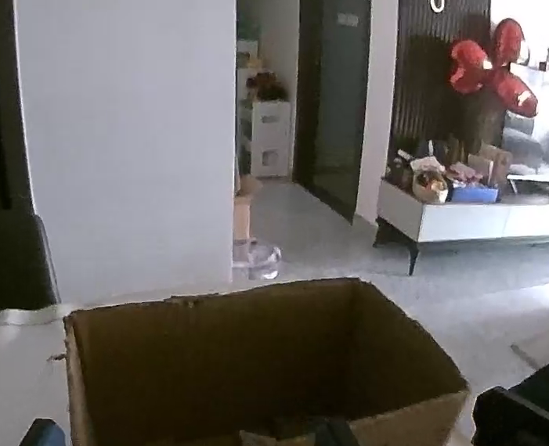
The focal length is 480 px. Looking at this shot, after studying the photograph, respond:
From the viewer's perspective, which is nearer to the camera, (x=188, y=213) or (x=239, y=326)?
(x=239, y=326)

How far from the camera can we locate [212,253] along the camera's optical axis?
1526 mm

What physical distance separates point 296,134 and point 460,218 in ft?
5.33

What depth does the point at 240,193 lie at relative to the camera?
1.97 meters

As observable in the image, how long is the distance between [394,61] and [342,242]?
1.04m

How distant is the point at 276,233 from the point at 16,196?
1.70 meters

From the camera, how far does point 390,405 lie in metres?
0.35

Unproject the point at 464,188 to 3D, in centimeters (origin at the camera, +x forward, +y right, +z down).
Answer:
(228.5, 95.4, -19.6)

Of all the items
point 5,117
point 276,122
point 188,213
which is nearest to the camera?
point 5,117

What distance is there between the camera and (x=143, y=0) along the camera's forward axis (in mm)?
1164

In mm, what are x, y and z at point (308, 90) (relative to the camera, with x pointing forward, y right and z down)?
(3458, 273, -977)

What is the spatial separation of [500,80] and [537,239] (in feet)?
3.27

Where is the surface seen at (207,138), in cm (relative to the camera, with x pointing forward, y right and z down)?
(137.7, -18.8, -24.8)

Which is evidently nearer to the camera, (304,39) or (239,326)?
(239,326)

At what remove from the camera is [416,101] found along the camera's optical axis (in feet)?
8.14

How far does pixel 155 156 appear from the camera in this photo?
133.6cm

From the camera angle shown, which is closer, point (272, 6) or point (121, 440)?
point (121, 440)

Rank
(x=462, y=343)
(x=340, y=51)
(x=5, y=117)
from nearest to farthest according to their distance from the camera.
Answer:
(x=5, y=117)
(x=462, y=343)
(x=340, y=51)

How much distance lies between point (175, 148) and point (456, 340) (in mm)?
1368

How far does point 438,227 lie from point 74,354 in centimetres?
224.1

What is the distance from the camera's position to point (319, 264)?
2.39m

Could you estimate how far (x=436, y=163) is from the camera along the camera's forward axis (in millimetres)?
2339

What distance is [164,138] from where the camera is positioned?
1.33 meters
